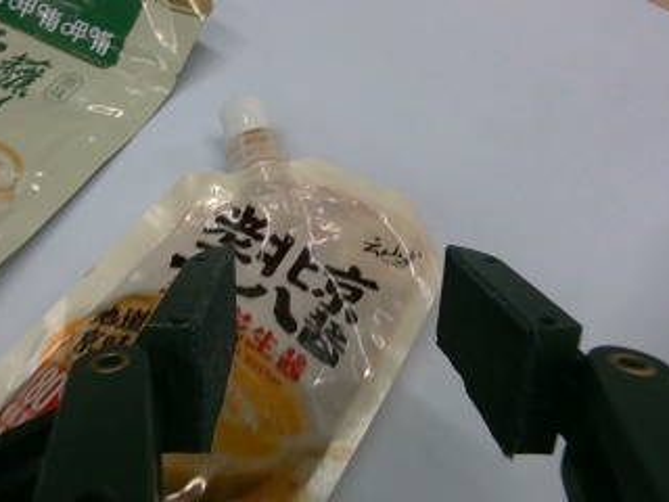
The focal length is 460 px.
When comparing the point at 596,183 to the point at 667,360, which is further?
the point at 596,183

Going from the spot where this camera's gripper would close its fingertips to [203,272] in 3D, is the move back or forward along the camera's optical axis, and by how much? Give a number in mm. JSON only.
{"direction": "back", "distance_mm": 27}

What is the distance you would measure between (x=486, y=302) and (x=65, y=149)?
14.7cm

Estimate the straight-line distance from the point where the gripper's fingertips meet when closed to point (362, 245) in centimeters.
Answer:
4.1

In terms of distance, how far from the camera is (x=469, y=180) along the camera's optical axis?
192 millimetres

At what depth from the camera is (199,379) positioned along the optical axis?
0.069 metres

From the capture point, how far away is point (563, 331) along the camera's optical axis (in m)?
0.071

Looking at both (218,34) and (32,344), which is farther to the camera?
(218,34)

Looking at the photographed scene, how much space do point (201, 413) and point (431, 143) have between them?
16.0cm

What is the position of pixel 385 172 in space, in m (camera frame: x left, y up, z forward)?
(-0.020, 0.031, 0.184)

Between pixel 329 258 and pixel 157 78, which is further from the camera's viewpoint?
pixel 157 78

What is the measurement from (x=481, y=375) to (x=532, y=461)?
0.234ft

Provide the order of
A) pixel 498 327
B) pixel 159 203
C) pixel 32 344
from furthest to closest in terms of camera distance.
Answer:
pixel 159 203 → pixel 32 344 → pixel 498 327

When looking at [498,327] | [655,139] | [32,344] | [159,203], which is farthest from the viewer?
[655,139]

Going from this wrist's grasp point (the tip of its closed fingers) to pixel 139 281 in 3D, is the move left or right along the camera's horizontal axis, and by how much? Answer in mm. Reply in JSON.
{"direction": "left", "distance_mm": 56}

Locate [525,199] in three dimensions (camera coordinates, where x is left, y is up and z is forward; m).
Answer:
(-0.078, 0.021, 0.192)

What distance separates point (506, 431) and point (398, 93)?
170 mm

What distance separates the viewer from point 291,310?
13.5cm

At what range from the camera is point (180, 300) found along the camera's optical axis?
0.248ft

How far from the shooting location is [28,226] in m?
0.135

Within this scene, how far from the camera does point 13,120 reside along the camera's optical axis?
15.1 cm

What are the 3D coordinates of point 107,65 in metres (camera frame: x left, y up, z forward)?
(0.093, 0.076, 0.179)

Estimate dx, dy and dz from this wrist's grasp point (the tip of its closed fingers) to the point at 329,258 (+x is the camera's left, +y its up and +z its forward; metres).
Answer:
(0.002, 0.004, 0.033)

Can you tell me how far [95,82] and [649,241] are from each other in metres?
0.233

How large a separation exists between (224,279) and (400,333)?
75 mm

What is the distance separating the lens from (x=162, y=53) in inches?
7.14

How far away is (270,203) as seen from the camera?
15.0 cm
